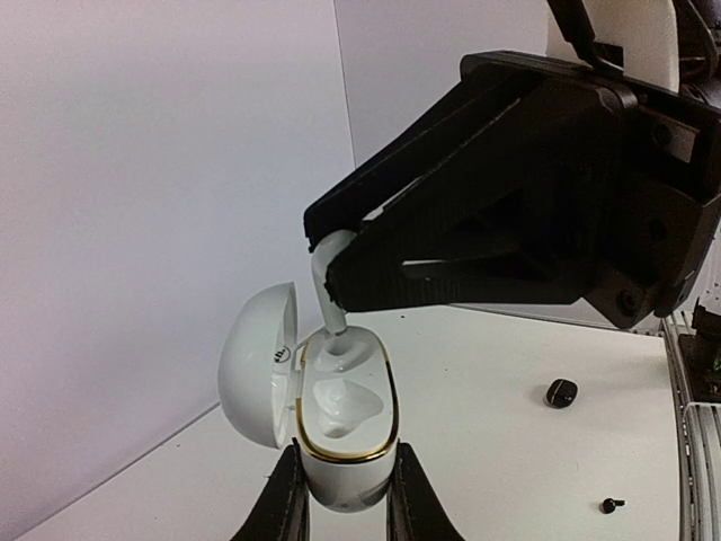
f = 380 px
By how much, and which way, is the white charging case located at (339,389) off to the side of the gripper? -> 0.002 metres left
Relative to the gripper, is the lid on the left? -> Yes
